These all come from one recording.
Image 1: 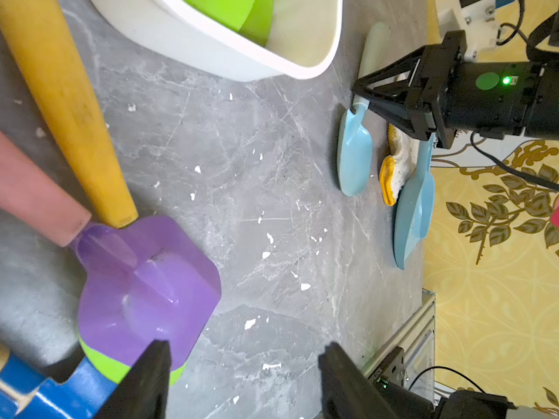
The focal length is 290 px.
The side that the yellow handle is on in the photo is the left.
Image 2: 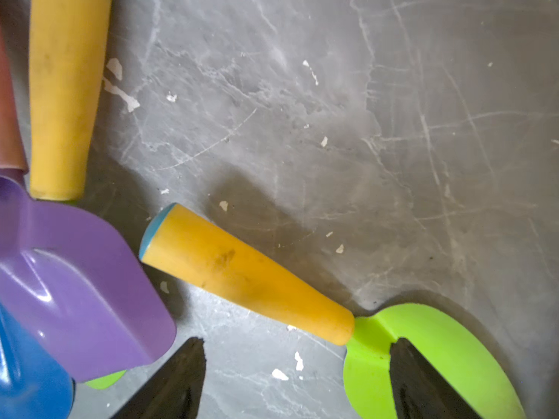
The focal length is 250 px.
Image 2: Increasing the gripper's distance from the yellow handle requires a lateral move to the right.
